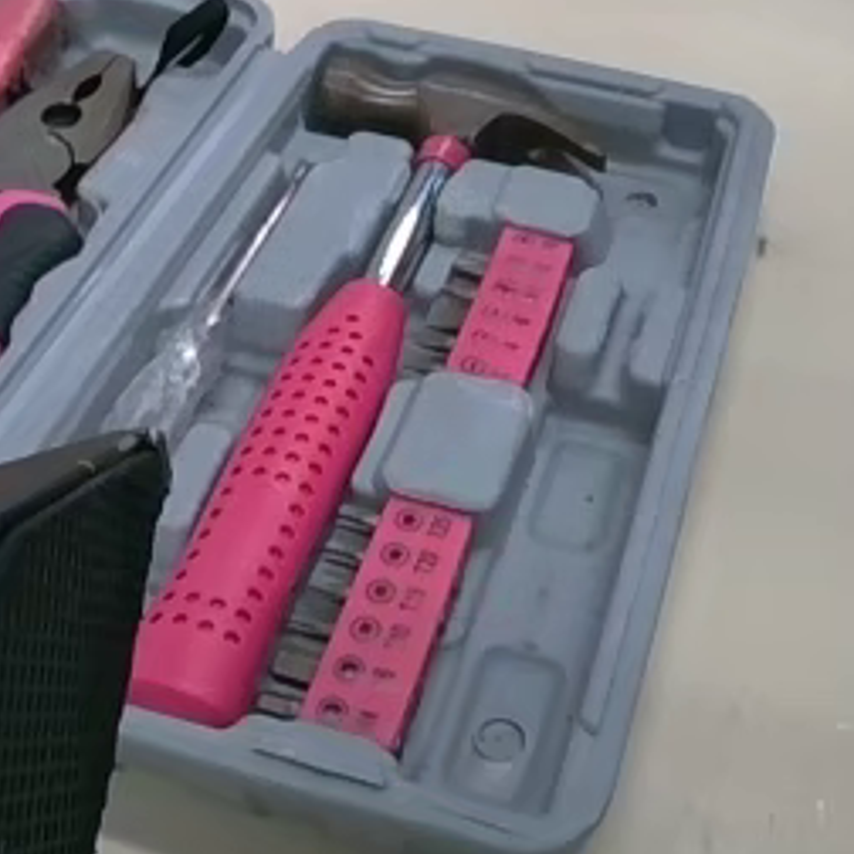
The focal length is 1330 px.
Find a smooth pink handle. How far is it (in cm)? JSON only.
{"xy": [208, 638], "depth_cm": 20.6}
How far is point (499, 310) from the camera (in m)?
0.266
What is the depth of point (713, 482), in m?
0.256
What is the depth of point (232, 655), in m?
0.205
